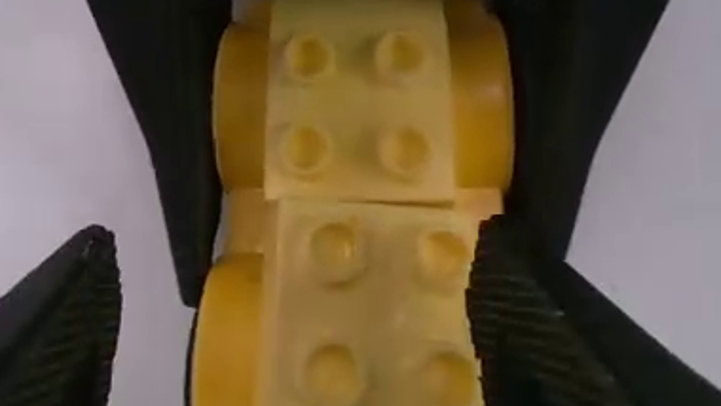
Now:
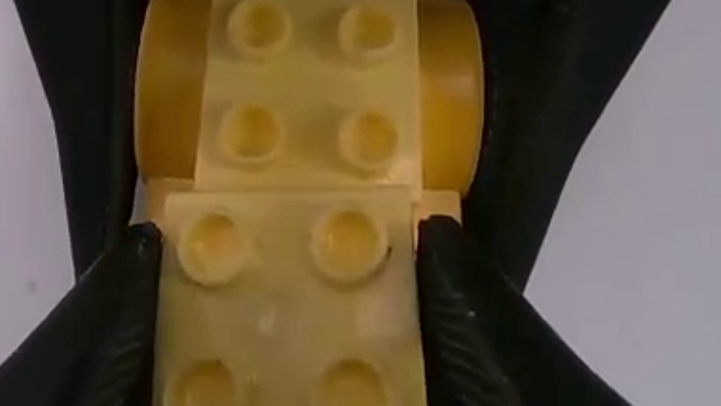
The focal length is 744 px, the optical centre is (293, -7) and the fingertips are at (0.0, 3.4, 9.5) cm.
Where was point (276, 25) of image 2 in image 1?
[321, 56]
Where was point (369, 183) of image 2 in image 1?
[409, 187]
